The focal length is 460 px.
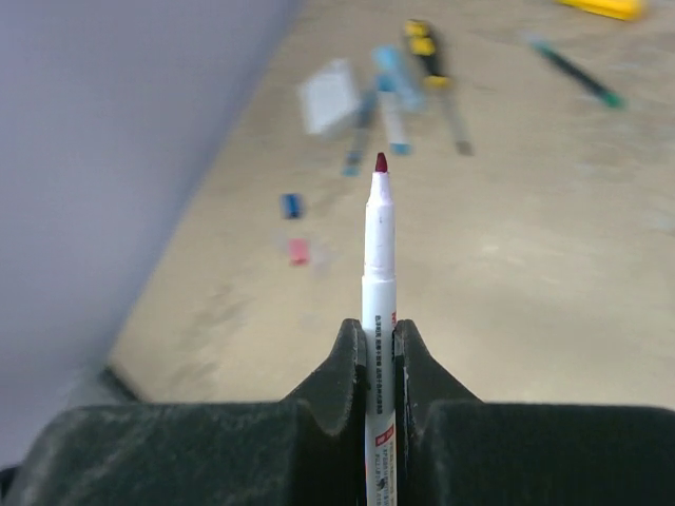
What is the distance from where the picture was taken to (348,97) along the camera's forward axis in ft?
1.820

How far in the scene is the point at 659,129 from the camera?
13.02 inches

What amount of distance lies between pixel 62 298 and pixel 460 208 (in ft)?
1.811

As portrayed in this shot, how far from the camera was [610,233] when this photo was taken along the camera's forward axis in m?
0.324

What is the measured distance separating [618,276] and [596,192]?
7.3cm

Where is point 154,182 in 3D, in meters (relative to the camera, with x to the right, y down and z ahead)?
(-0.266, -0.103, 0.706)

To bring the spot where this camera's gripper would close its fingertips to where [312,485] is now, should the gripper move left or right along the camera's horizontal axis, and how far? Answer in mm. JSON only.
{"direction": "left", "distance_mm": 17}

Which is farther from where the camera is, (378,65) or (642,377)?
(378,65)

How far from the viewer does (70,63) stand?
0.608m

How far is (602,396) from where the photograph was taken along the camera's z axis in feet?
0.941

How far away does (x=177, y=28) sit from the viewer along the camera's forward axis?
0.680 meters

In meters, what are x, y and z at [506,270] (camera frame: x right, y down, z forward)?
(0.140, 0.014, 0.365)

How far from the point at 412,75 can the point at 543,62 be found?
155 millimetres

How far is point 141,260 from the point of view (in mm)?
717

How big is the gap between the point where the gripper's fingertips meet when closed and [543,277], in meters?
0.245

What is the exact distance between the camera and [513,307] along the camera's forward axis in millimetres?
350

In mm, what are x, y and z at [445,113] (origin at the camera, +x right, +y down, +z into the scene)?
(115, -147, 475)

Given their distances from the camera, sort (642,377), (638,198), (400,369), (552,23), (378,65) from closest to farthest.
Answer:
(400,369)
(642,377)
(638,198)
(552,23)
(378,65)

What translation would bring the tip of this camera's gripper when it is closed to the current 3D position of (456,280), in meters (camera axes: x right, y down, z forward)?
(0.089, -0.004, 0.243)

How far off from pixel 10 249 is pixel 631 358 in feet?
2.248

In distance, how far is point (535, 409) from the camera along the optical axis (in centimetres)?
3.2

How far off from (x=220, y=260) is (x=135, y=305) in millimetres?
180

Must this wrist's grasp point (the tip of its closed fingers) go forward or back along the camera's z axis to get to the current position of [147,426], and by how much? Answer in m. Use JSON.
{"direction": "back", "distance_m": 0.112}

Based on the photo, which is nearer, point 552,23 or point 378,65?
point 552,23

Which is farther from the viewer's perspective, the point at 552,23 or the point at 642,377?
the point at 552,23

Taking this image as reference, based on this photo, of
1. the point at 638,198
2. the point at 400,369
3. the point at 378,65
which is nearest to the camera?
the point at 400,369

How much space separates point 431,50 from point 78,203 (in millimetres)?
497
